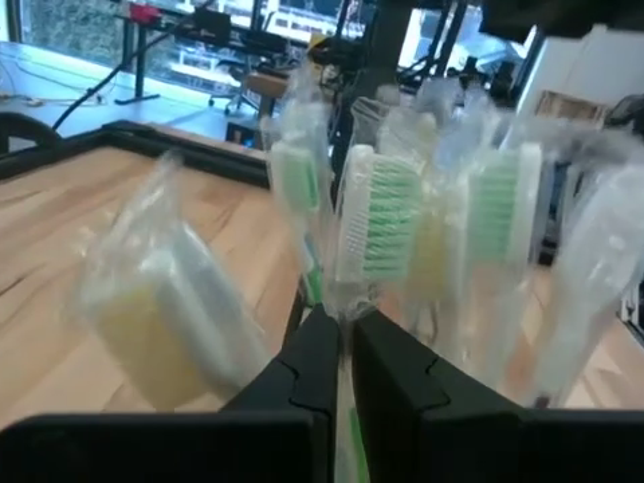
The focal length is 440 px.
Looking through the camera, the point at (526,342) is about 0.424 metres away.
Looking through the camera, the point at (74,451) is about 0.034 metres away.
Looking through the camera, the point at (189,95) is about 4.319 metres away.
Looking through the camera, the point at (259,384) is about 0.064 metres away.
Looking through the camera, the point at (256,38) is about 3.643 metres away.
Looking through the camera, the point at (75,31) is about 4.332 metres away.
